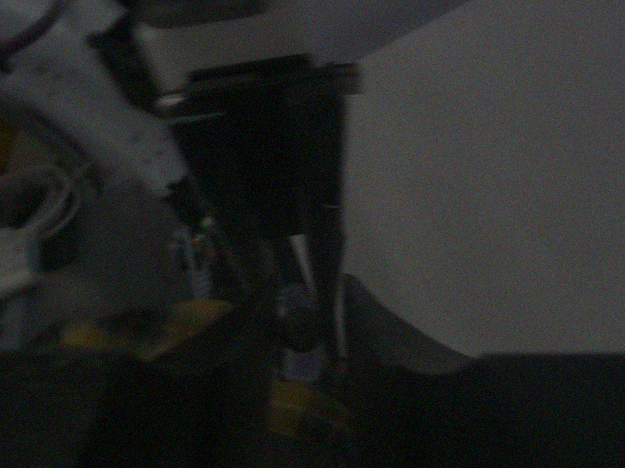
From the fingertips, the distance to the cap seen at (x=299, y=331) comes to 1.9 centimetres.
